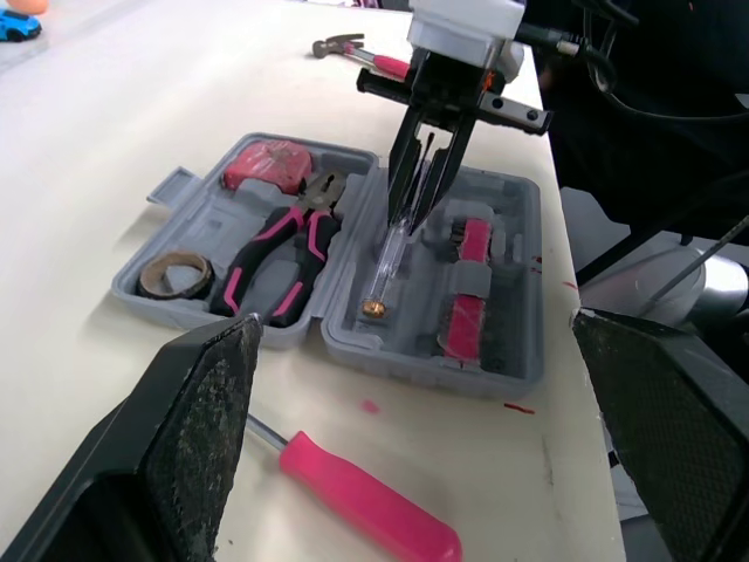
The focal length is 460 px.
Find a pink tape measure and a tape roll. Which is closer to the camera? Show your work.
Pink tape measure: at (269, 164), depth ≈ 35.1 cm
Tape roll: at (163, 286), depth ≈ 26.5 cm
Comparison: 26.5 < 35.1
Answer: tape roll
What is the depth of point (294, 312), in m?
0.256
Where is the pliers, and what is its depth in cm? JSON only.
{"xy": [291, 233], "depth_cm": 30.5}
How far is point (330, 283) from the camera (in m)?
0.268
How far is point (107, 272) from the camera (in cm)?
28.4
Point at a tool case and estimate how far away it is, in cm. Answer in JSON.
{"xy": [531, 297], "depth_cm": 27.3}
